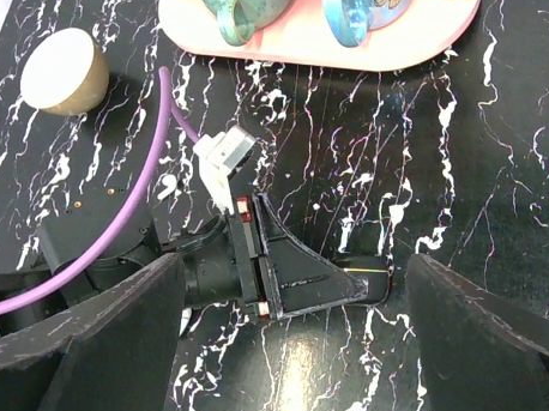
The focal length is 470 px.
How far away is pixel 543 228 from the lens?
1.254ft

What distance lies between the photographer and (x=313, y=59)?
49.7 centimetres

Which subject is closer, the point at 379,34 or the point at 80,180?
the point at 379,34

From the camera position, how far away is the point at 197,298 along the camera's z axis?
362 mm

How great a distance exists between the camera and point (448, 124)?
443mm

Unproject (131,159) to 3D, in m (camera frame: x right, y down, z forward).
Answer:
(-0.176, -0.056, 0.586)

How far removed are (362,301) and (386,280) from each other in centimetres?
2.8

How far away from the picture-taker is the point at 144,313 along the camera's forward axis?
0.376 feet

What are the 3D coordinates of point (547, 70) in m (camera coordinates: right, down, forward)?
(0.254, -0.126, 0.422)

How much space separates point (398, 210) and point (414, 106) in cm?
11.0

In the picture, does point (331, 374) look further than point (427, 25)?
No

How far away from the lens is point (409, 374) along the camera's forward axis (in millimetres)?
388

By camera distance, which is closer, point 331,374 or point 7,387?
point 7,387

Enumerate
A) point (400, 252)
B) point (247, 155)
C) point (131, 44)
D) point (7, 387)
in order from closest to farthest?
1. point (7, 387)
2. point (247, 155)
3. point (400, 252)
4. point (131, 44)

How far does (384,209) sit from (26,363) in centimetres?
39.8

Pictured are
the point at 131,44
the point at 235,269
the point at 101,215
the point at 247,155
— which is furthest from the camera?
the point at 131,44

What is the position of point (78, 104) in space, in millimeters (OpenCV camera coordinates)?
(-246, -126, 599)

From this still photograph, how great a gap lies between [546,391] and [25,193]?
68.7 centimetres

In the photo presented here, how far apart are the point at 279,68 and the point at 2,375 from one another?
51.4cm

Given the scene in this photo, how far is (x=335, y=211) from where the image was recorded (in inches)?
18.12

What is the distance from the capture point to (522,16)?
448 millimetres

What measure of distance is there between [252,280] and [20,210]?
42.7 centimetres

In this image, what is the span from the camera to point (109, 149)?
606mm
